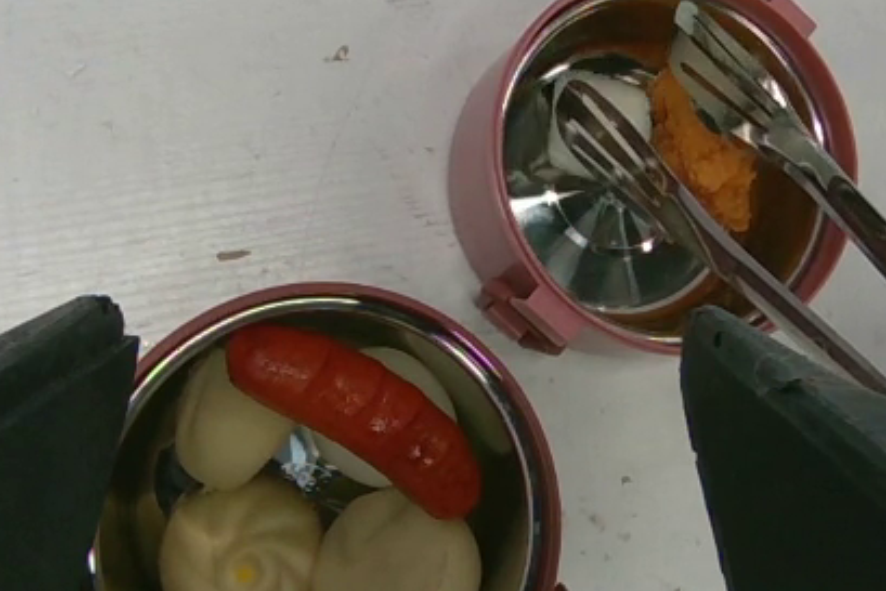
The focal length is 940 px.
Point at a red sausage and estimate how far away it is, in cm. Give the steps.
Pixel: (300, 373)
Edge pixels: (240, 329), (479, 487)
Span in pixels = √((479 - 240)² + (487 - 329)²) = 287 px
Actual span ≈ 9.2 cm
Distance = focal length · actual span / span in pixels = 940 · 9.2 / 287 = 30.1 cm
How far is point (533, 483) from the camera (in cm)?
29.0
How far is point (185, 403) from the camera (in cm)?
30.9
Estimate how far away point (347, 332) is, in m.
0.300
